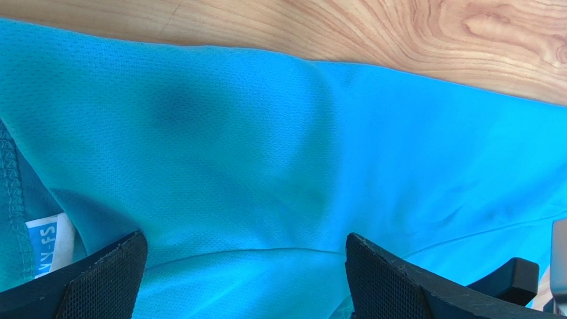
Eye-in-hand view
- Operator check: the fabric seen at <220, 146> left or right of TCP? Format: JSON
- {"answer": "left"}
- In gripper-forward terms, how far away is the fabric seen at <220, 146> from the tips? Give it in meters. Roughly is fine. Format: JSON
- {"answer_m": 0.03}
